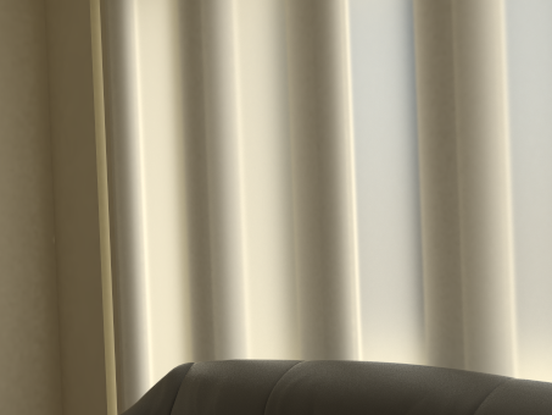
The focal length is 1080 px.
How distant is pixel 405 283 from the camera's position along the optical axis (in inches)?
134

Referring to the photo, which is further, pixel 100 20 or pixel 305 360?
pixel 100 20

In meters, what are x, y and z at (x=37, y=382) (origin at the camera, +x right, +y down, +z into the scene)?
(-1.06, 0.78, 4.69)

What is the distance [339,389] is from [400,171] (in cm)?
72

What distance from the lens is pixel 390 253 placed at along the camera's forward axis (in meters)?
3.43

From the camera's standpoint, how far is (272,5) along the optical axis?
379 centimetres

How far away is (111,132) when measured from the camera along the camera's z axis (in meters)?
4.45

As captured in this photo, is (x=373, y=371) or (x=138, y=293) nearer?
(x=373, y=371)

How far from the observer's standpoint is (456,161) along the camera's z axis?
3261 mm

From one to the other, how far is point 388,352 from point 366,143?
0.66m

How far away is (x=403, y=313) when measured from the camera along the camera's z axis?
3400 millimetres

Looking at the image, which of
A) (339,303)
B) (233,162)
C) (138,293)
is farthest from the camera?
(138,293)

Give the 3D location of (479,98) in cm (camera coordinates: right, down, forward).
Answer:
(57, -31, 321)

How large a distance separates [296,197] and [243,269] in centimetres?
37

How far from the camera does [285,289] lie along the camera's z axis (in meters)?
3.76

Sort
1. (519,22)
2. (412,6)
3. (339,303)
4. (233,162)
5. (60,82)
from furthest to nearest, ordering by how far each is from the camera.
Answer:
(60,82)
(233,162)
(339,303)
(412,6)
(519,22)

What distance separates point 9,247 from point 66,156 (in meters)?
0.47

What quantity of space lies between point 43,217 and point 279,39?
5.16 ft

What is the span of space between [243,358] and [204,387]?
402mm

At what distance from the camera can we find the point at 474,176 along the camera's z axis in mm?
3217

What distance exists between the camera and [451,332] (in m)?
3.28

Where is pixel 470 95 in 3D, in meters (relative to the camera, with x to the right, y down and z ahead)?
(0.55, -0.32, 3.22)

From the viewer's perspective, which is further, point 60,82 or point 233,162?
point 60,82
